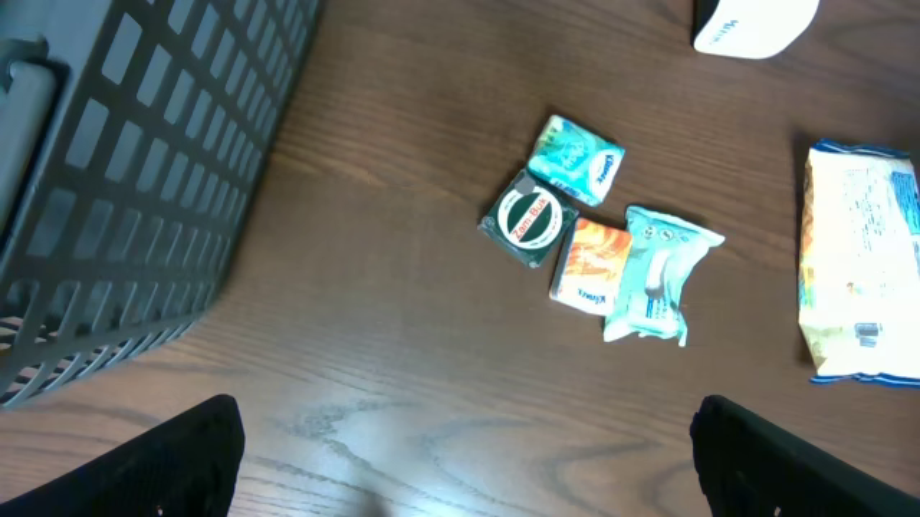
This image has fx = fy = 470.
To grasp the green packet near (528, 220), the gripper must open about 0.06 m.
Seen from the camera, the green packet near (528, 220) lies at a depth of 0.40 m.
